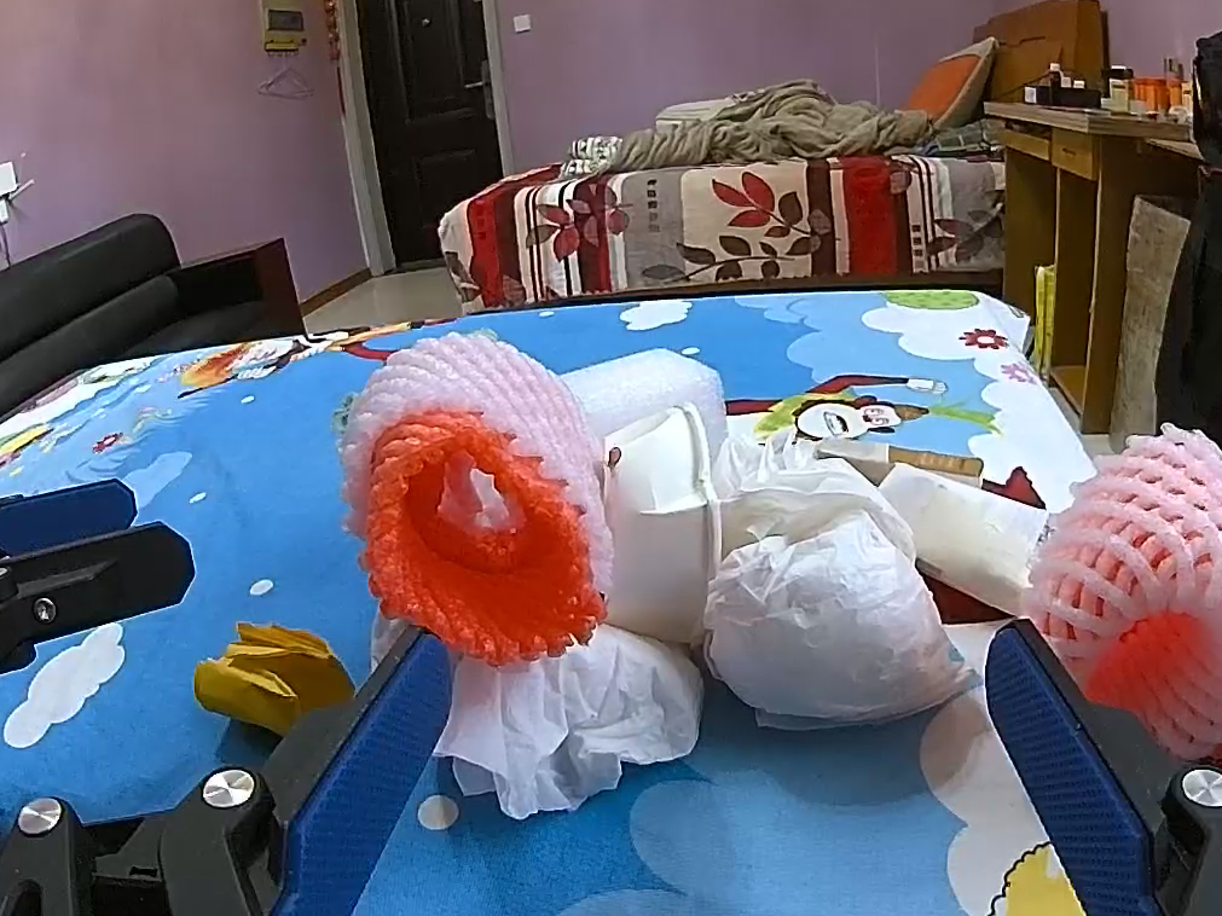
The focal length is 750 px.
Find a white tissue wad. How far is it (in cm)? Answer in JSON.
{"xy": [826, 631], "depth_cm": 18.2}
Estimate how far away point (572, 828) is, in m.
0.18
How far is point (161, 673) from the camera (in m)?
0.24
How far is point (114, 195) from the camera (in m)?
2.13
